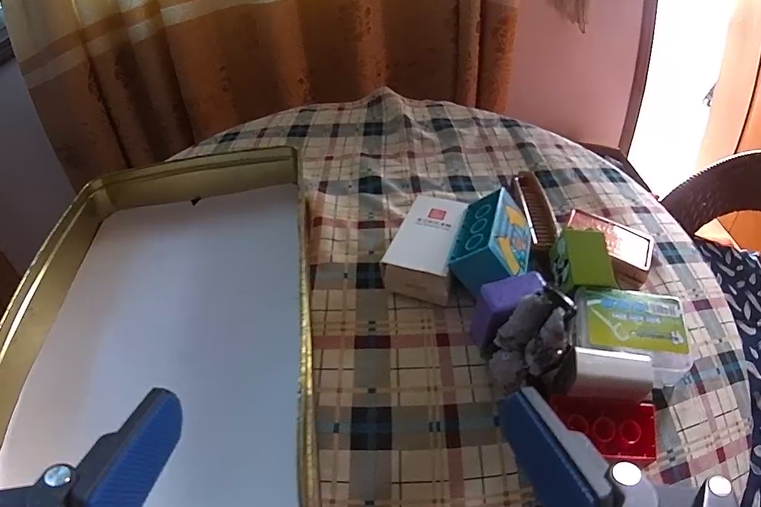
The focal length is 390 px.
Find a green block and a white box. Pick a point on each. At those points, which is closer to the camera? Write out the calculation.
Green block: at (582, 259), depth ≈ 20.3 cm
White box: at (424, 247), depth ≈ 23.4 cm
Depths: 20.3 < 23.4
Answer: green block
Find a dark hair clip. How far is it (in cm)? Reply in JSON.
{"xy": [531, 348], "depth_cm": 15.1}
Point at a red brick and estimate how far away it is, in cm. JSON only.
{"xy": [607, 426], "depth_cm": 14.7}
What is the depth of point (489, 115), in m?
0.396
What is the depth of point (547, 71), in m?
0.728
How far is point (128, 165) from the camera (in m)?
0.703
